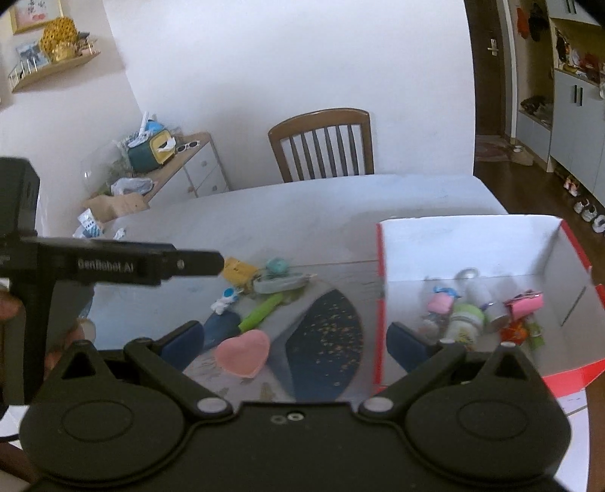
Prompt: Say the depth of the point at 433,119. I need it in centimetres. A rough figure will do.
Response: 108 centimetres from the camera.

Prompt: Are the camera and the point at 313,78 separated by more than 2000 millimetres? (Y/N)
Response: N

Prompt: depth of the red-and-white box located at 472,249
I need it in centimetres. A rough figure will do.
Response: I'd estimate 34 centimetres.

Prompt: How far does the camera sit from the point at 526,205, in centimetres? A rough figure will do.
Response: It's 153 centimetres away.

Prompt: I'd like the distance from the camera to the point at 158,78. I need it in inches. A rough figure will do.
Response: I'd estimate 42 inches.

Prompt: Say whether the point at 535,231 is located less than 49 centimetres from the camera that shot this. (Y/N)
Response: Y

